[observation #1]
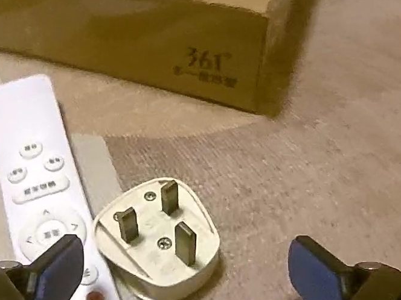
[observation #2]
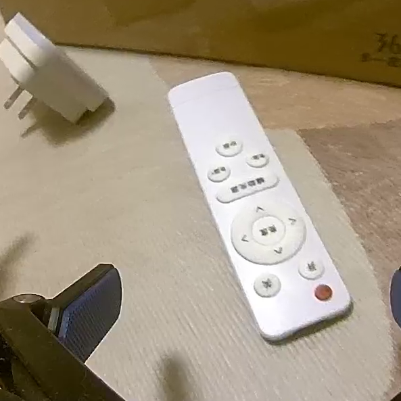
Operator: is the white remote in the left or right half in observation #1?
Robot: left
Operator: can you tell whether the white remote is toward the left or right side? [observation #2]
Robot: right
